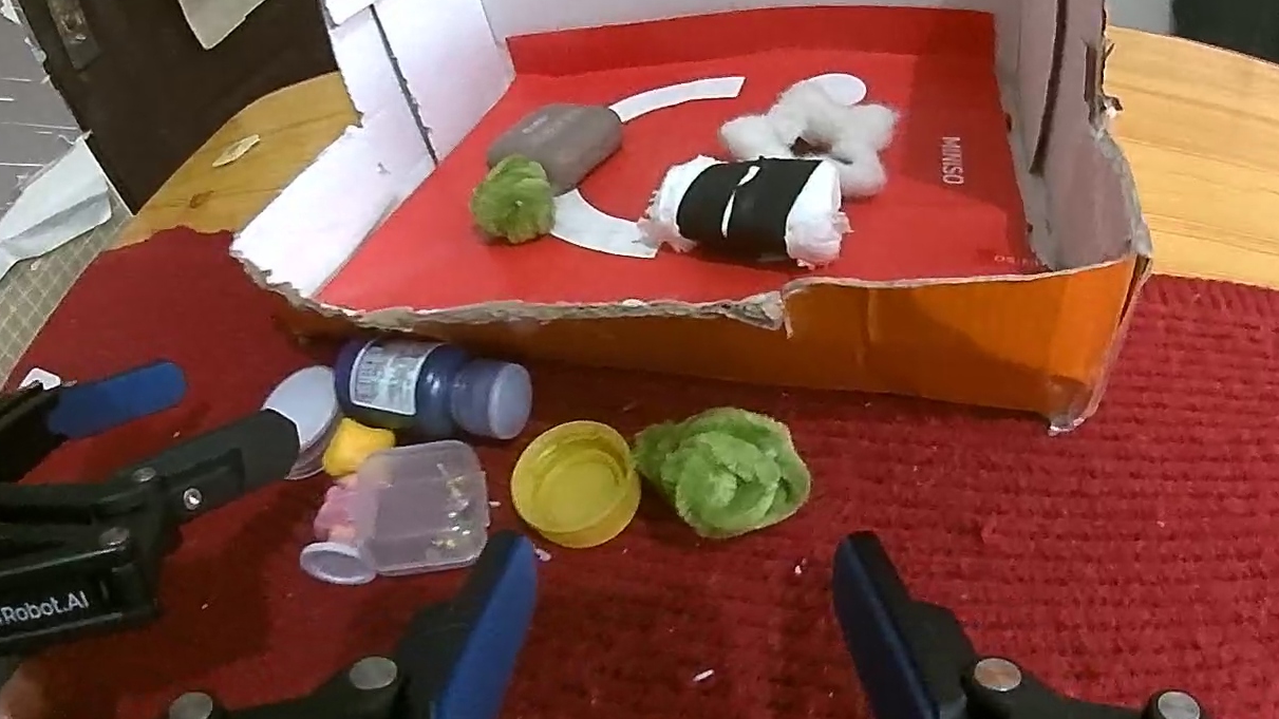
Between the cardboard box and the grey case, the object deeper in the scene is the grey case.
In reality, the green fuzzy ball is 1.1 in wide.
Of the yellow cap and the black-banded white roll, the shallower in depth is the yellow cap.
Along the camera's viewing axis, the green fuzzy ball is 5.0 in out.
